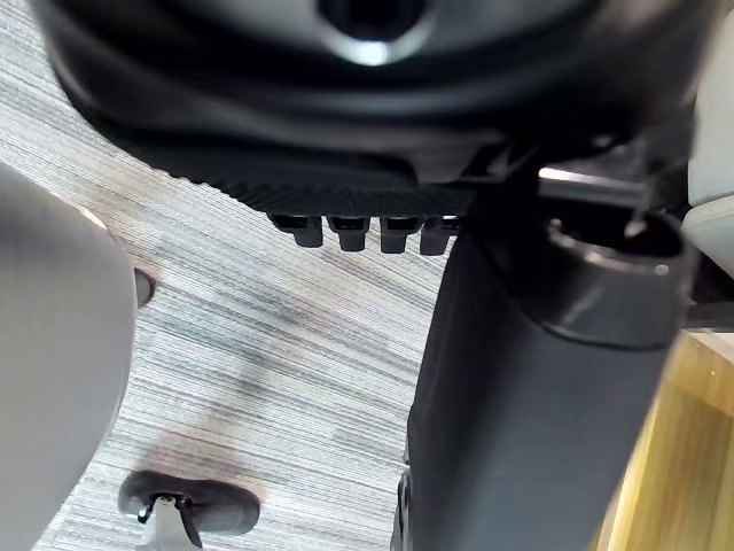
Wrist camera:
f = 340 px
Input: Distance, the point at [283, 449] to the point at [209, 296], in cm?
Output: I'd say 26.9 centimeters.
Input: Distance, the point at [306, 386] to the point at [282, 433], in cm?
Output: I'd say 8.1 centimeters.
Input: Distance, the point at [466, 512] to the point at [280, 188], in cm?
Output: I'd say 5.8 centimeters.
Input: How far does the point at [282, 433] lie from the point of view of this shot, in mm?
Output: 551 millimeters.
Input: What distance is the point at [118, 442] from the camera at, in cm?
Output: Somewhere near 46.6 centimeters.
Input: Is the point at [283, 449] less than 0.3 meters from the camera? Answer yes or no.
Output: No.
